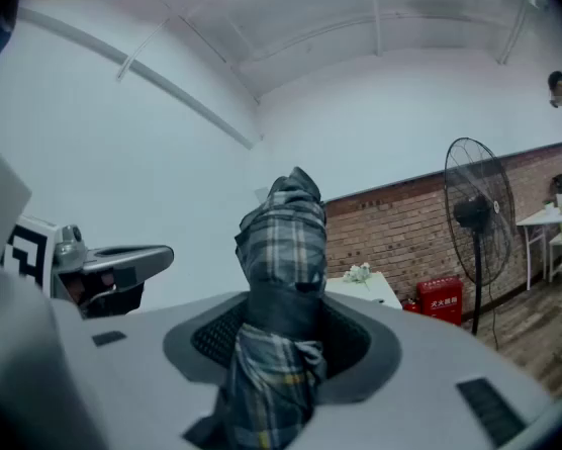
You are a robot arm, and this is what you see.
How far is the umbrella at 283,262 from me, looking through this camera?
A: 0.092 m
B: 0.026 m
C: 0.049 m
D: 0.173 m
A
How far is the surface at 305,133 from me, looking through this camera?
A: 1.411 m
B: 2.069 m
A
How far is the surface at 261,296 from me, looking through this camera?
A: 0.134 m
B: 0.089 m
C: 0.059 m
B
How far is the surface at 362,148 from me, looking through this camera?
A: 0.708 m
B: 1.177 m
B
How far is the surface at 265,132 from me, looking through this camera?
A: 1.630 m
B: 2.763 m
A
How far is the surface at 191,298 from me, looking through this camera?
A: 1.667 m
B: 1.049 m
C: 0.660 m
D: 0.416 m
C
